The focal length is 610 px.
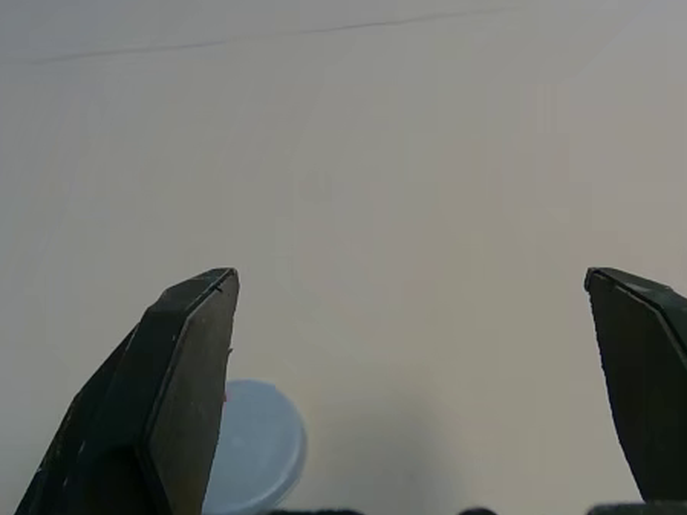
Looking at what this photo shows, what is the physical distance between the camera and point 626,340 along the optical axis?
10.4cm

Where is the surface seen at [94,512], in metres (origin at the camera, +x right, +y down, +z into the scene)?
(-0.033, 0.033, 0.080)

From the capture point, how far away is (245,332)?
0.846 ft

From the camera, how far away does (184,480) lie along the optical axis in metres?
0.095

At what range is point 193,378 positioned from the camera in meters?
0.102

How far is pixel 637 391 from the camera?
0.100 meters

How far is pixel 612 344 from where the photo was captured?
0.109 meters

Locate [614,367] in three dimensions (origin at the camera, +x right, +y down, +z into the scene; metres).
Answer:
(0.050, 0.020, 0.109)

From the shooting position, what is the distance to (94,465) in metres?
0.080

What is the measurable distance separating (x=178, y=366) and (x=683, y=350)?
77mm

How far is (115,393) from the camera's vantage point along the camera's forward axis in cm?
8.9

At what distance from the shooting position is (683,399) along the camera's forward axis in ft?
0.278

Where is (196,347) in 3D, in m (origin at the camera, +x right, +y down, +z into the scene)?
(-0.025, 0.016, 0.105)
